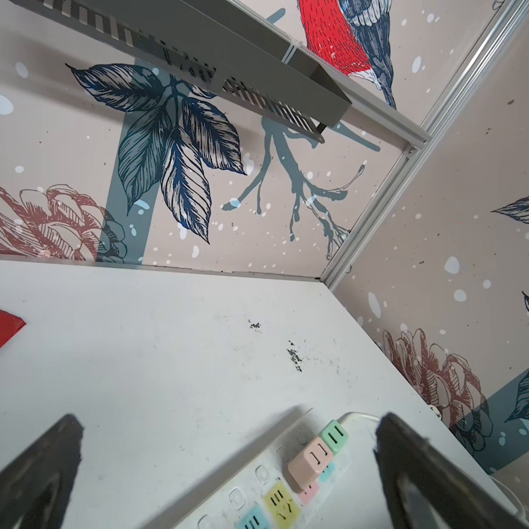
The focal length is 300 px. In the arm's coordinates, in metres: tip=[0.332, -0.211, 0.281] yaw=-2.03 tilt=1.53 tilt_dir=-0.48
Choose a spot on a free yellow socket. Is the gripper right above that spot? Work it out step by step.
Free yellow socket: pixel (283, 508)
Going straight down, the gripper lands: below the image
Gap right in the image ≈ 0.169 m
Gap up in the image ≈ 0.098 m
Image right, in the arm's axes = (cos(yaw), sin(yaw)) = (cos(-2.03), sin(-2.03)) = (-0.443, -0.896)
Image up, in the arm's axes = (-sin(yaw), cos(yaw)) = (0.896, -0.443)
Move = gap right * image right + gap up * image up = 0.169 * (-0.443, -0.896) + 0.098 * (0.896, -0.443) = (0.013, -0.195) m
New position = tip + move = (0.332, -0.211) + (0.013, -0.195) = (0.345, -0.406) m
Length of the move = sqrt(0.013^2 + (-0.195)^2) = 0.195 m
Lined up (within 0.02 m)? 0.195 >= 0.02, so no
